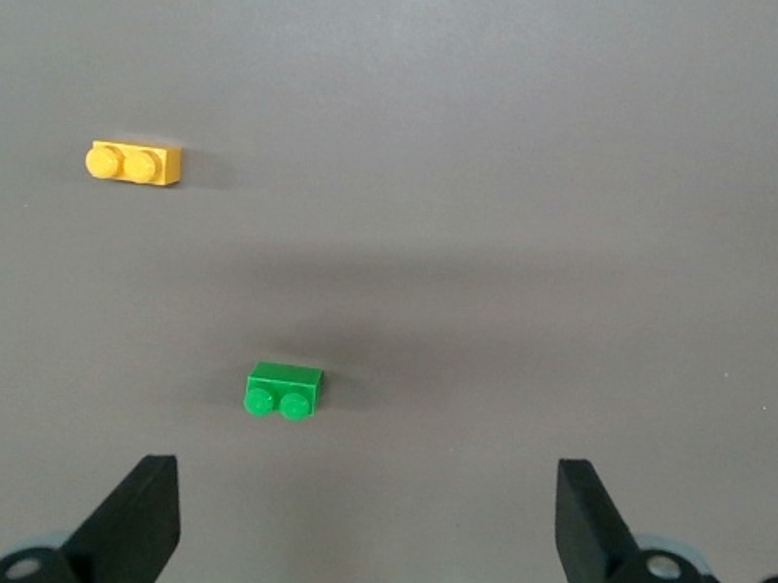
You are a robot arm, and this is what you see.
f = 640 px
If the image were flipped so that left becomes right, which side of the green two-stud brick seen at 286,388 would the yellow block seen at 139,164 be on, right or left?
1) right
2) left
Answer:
1
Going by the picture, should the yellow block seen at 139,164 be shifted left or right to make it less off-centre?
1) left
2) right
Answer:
2
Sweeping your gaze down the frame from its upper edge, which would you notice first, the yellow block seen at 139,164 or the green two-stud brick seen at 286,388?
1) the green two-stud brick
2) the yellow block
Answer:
2
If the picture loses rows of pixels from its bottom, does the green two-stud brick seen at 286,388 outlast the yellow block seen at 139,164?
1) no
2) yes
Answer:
1
